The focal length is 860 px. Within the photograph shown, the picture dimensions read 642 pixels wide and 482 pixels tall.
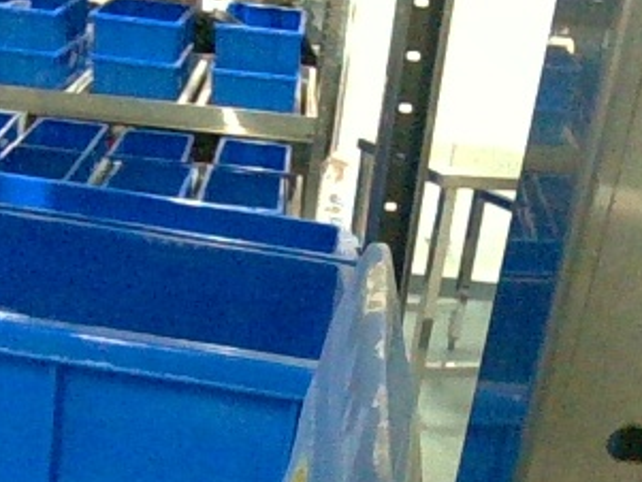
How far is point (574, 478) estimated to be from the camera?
18.2cm

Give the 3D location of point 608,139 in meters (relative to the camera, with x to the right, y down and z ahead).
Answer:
(0.053, -0.019, 0.166)

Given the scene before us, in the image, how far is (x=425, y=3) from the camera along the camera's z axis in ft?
2.649

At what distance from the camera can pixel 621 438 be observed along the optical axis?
182 millimetres

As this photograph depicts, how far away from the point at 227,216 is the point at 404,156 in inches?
8.66

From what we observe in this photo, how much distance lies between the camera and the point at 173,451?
0.348 m

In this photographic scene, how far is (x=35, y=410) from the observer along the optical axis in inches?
13.51

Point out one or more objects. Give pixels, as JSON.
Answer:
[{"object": "flower gift bag", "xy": [370, 421]}]

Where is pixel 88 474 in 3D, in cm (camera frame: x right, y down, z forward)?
(-9.8, 9.9, 34.8)

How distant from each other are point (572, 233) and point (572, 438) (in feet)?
0.144

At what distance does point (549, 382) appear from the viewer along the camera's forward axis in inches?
6.97

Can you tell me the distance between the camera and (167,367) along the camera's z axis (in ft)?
1.097

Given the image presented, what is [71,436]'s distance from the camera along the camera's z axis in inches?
13.60

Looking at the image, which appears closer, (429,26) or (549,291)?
(549,291)

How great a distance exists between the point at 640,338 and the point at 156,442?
0.226 meters
